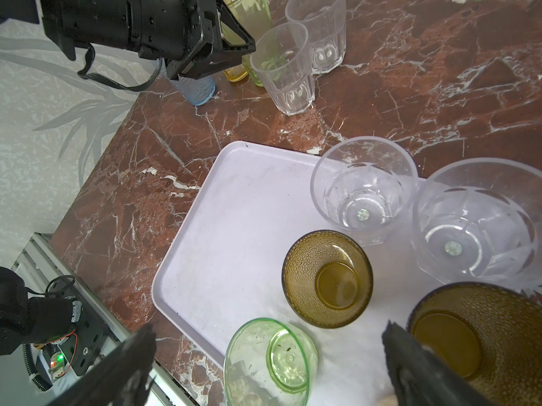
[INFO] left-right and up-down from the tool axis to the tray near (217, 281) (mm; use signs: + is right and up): (-64, -143)
